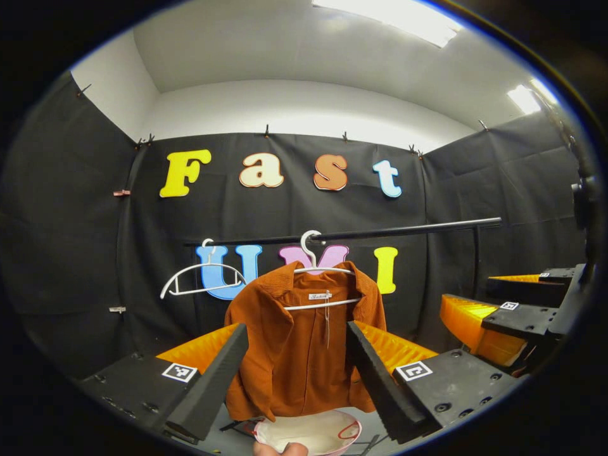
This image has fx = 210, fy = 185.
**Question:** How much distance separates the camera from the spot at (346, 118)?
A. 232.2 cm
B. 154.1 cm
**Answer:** B. 154.1 cm

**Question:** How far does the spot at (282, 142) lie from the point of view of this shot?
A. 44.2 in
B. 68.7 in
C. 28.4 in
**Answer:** A. 44.2 in

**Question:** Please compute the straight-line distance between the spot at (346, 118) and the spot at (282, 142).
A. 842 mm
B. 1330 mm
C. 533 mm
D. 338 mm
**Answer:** A. 842 mm

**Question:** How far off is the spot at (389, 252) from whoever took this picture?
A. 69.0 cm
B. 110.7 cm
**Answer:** B. 110.7 cm

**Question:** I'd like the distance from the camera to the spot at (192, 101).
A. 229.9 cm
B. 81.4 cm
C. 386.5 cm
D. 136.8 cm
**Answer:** D. 136.8 cm

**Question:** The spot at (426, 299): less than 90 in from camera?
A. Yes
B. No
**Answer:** A. Yes

